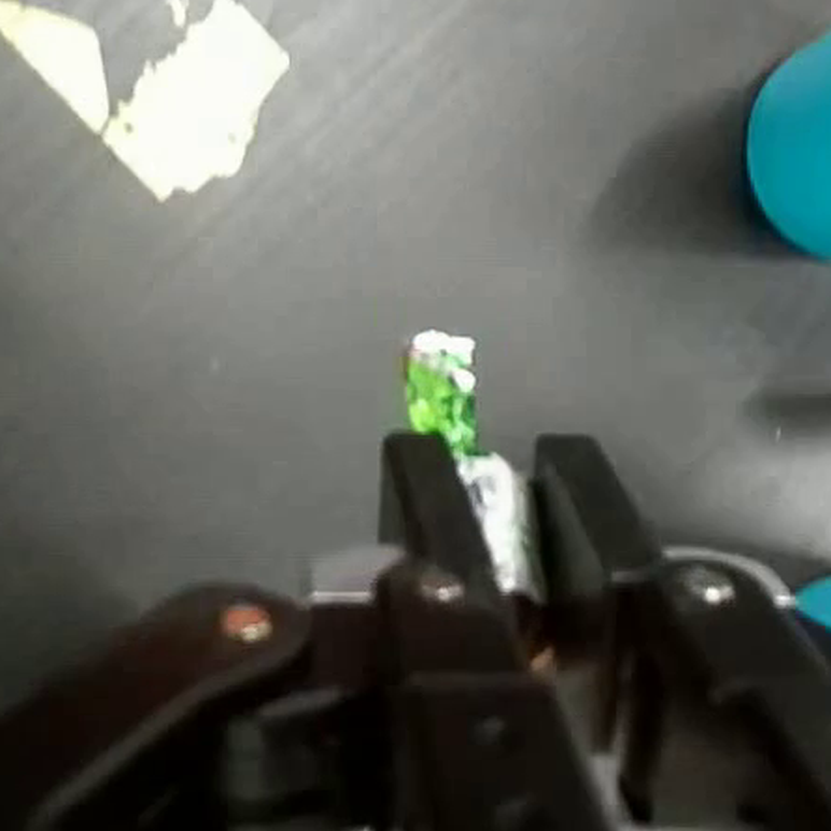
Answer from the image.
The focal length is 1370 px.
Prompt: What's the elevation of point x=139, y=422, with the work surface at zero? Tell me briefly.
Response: Relative to the work surface, the height of point x=139, y=422 is 0.000 m.

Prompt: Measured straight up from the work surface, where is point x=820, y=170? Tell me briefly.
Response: Point x=820, y=170 is 0.033 m above the work surface.

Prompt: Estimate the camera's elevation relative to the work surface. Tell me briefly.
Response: The camera is 0.329 m above the work surface.

